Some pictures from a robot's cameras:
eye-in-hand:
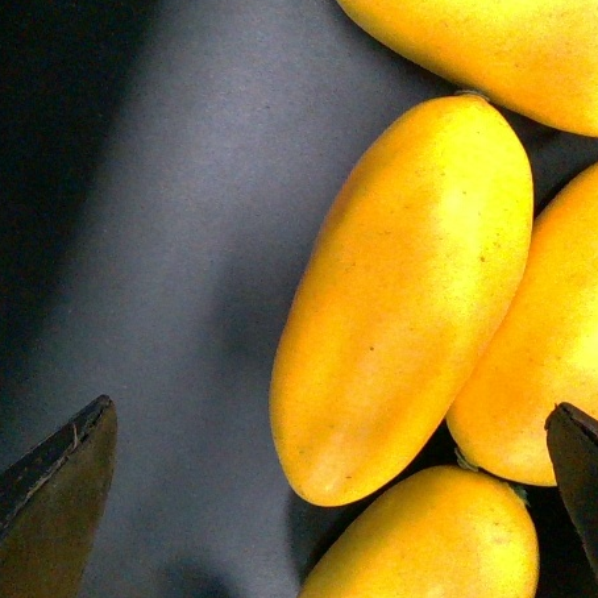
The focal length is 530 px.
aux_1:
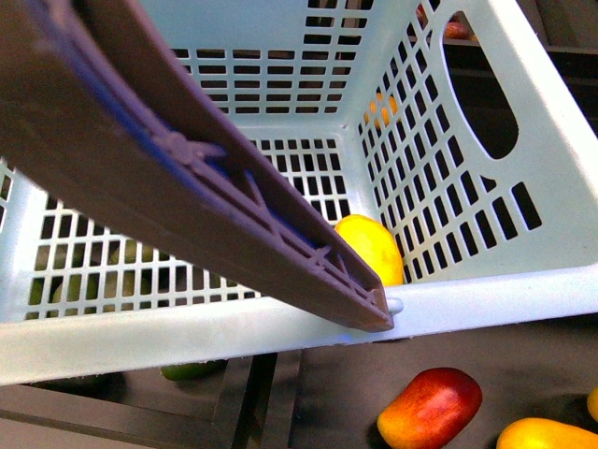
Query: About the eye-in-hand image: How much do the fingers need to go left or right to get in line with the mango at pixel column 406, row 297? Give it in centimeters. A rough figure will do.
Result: right 2 centimeters
